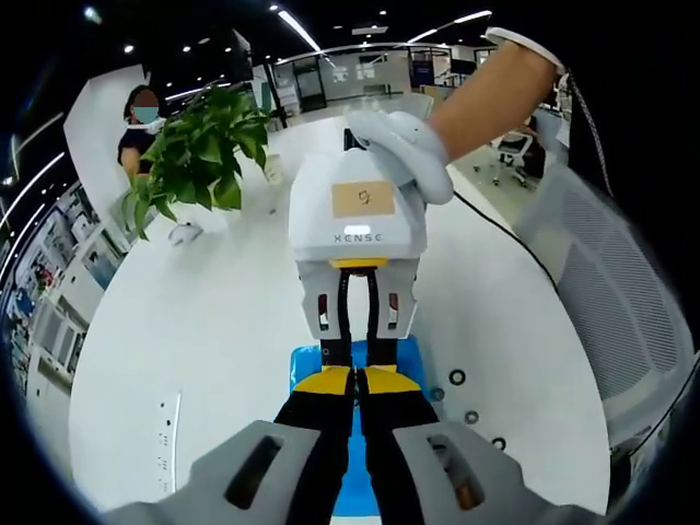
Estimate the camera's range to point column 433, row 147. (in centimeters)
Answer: Point column 433, row 147 sits about 9.2 cm away.
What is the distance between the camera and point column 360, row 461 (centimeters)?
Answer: Around 16.5 cm.
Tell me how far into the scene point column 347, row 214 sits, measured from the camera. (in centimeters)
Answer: 9.2 cm from the camera.
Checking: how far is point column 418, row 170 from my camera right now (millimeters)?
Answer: Maybe 95 mm.
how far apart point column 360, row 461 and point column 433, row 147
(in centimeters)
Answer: About 25.9 cm, straight-line.
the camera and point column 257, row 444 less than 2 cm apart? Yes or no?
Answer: no
